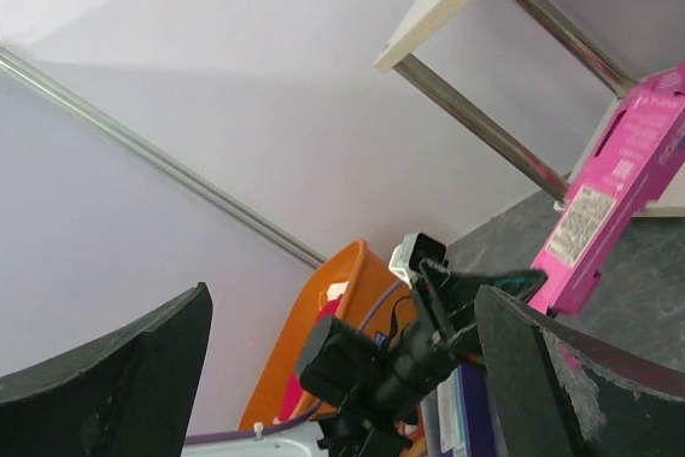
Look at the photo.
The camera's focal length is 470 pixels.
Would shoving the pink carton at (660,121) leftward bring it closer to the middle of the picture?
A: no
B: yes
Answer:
B
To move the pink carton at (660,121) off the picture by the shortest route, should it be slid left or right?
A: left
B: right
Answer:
B
